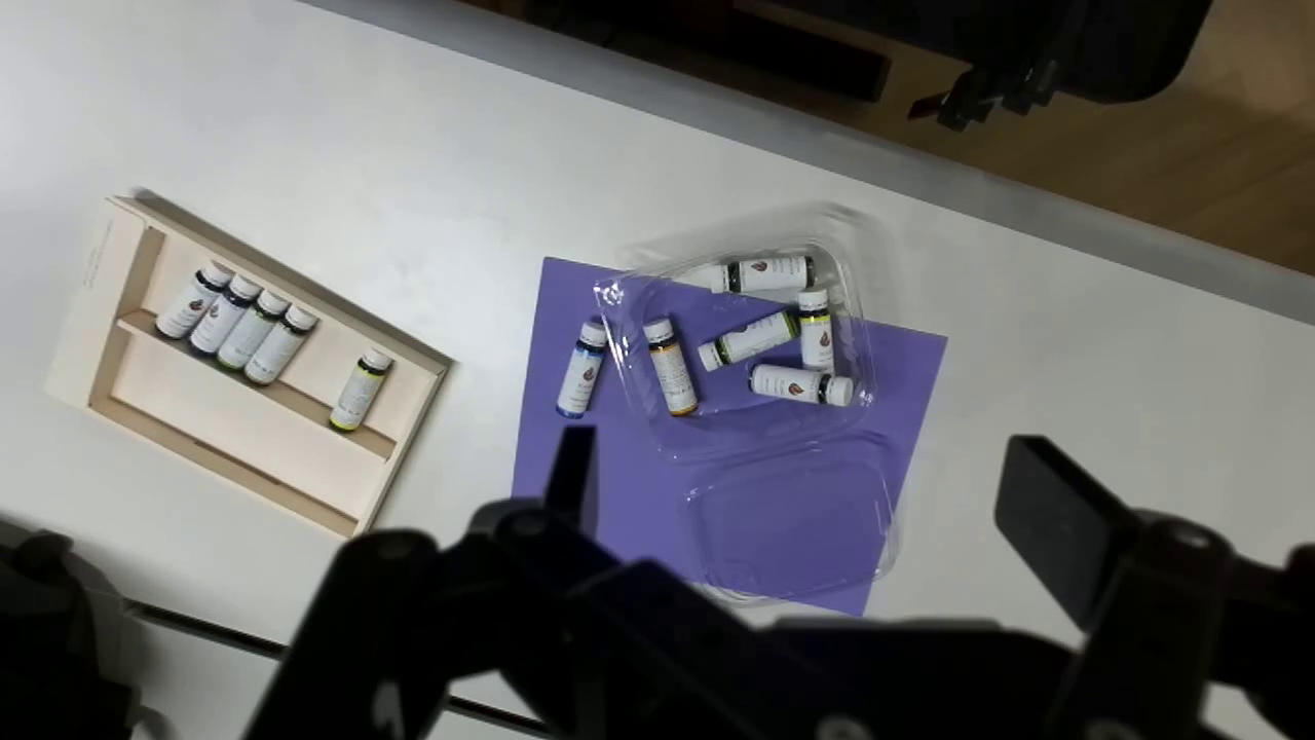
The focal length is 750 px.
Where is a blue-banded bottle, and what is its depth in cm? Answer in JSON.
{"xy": [584, 371], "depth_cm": 60.0}
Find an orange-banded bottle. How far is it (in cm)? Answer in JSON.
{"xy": [672, 368], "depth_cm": 59.6}
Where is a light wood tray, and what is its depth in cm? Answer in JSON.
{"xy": [235, 411], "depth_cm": 64.9}
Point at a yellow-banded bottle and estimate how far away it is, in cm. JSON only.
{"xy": [361, 390], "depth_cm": 61.5}
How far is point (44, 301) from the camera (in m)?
0.63
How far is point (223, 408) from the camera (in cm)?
64.9
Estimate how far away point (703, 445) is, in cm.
63.0
